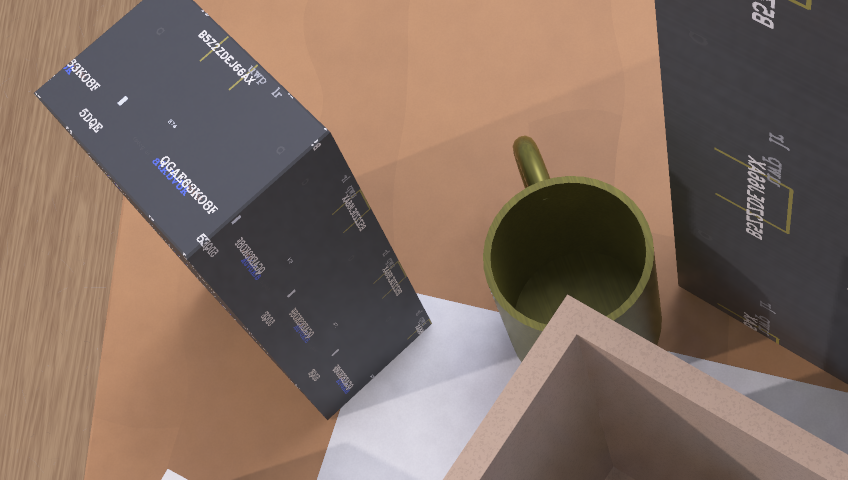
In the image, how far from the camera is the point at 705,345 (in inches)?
25.08

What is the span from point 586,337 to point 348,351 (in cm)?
17.4

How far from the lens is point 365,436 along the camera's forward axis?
0.65 meters

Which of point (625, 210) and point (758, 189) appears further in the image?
point (625, 210)

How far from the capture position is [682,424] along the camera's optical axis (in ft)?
1.60

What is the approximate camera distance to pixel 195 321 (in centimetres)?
68.7

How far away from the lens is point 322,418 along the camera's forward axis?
657mm

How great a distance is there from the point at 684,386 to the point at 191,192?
172 mm

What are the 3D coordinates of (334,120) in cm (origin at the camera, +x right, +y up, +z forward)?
(-4.3, 5.8, 71.5)

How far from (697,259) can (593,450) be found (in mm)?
92

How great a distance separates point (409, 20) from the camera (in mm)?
729

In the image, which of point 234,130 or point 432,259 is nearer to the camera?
point 234,130

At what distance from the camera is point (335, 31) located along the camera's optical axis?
2.410ft

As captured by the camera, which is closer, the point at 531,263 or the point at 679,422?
the point at 679,422

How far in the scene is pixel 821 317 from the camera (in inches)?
22.51

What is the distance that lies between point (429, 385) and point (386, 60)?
0.17m

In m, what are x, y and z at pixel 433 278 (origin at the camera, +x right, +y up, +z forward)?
(0.004, -0.017, 0.673)
